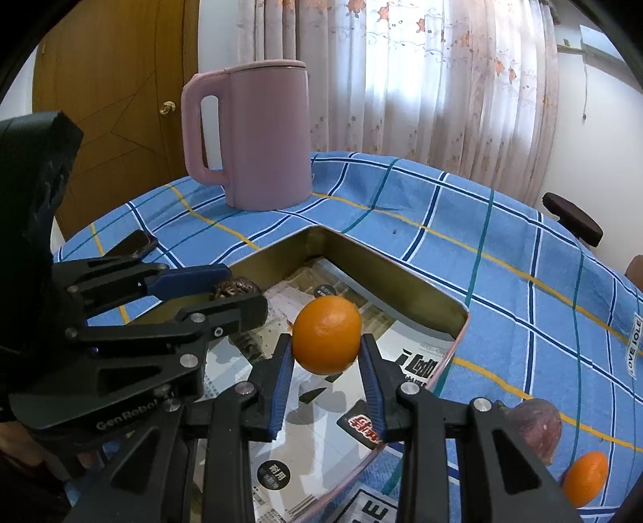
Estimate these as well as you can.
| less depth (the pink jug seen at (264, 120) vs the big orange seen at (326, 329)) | the big orange |
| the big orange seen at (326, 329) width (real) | 3 centimeters |
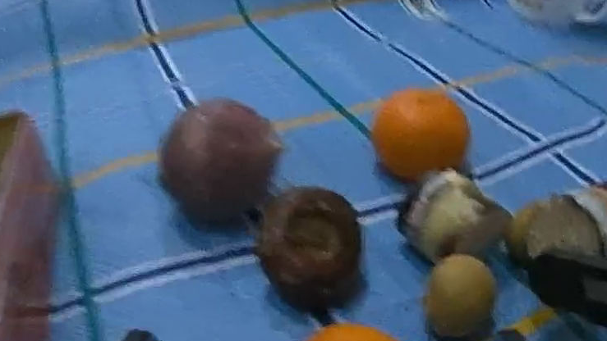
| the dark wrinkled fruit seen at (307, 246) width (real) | 4 centimeters |
